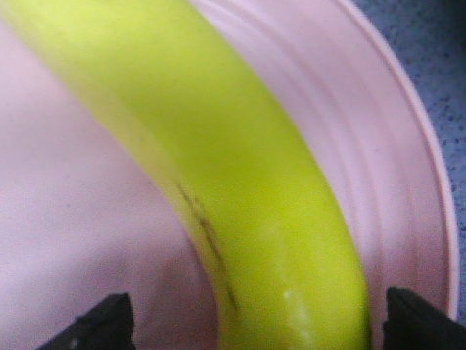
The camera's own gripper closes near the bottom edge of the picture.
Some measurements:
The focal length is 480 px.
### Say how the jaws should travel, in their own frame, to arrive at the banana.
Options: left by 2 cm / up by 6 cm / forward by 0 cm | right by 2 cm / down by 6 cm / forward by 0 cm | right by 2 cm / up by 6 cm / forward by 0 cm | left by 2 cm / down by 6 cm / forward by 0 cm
left by 2 cm / up by 6 cm / forward by 0 cm

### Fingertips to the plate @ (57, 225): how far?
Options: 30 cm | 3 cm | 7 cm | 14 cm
7 cm

